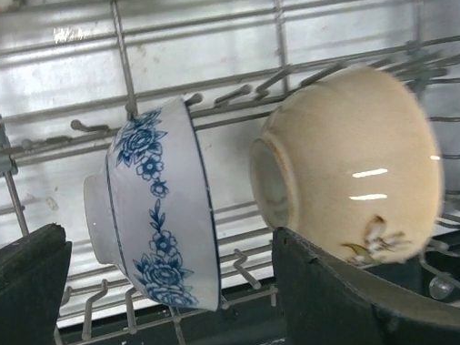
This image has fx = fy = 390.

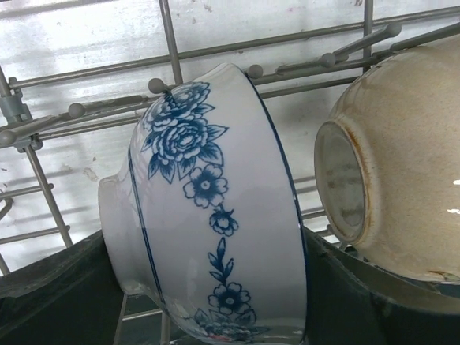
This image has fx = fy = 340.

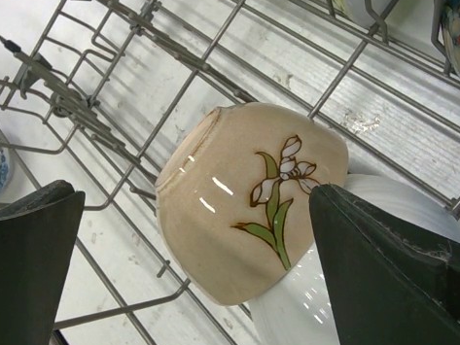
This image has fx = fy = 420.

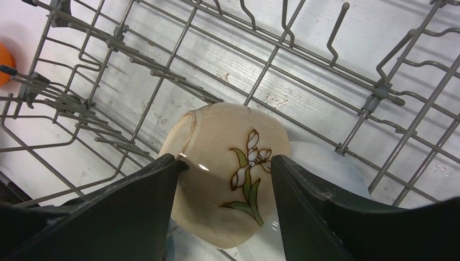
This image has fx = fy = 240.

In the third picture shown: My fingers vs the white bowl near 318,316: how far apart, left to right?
53 millimeters right

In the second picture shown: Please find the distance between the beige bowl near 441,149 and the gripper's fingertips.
about 93 millimeters

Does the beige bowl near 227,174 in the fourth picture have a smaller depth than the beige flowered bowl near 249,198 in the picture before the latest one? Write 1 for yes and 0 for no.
1

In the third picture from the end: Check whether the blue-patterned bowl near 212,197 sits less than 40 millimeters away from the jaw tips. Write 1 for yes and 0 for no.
0

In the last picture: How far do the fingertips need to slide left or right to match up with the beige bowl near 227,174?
3 millimeters right

